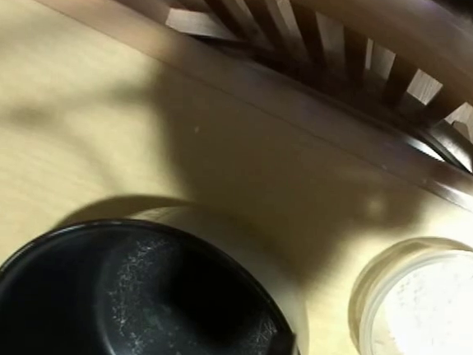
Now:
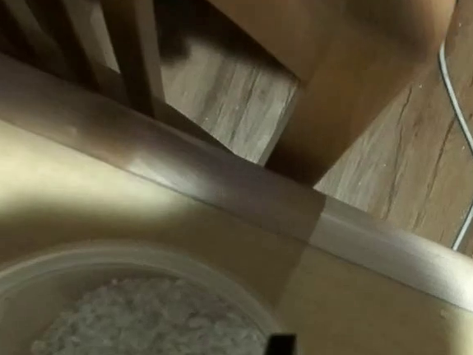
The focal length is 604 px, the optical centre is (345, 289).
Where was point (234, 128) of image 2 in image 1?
hidden
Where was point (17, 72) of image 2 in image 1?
[404, 152]
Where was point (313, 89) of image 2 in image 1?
out of view
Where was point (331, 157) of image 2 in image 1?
out of view
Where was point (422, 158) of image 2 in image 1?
out of view
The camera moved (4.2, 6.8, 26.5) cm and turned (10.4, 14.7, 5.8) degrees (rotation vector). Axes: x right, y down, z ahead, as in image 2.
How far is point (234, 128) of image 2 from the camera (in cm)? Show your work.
In image 1: hidden, so can't triangulate
Depth ~ 100.3 cm
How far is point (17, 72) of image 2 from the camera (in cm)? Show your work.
In image 1: (404, 152)
Lens distortion: small
With the camera's turn undone = (404, 152) rotated by (-10.4, -14.7, -5.8) degrees = (240, 266)
Parallax in x = 240 - 17 = 223 px
Pixels from centre = 240 - 345 = -105 px
Depth = (focal length * move right - pixels from centre * move ahead) / parallax = (604 * 4.2 - (-105) * 26.5) / 223 = (2536.8 - (-2782.5)) / 223 = 5319.3 / 223 = 23.9 cm
